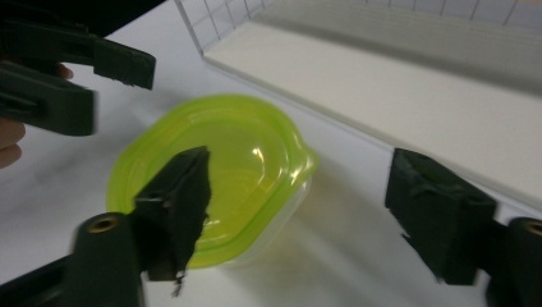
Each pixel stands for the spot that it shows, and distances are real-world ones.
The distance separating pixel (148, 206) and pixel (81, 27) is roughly 187 millimetres.
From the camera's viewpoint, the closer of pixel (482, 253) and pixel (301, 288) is pixel (482, 253).
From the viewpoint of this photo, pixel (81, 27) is 190 millimetres away.
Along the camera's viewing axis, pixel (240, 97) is 168 millimetres out.
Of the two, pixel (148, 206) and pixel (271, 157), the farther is pixel (271, 157).
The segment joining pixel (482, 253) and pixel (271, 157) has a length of 94 millimetres.
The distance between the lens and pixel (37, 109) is 120 millimetres.
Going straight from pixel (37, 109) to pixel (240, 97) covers 97 millimetres.
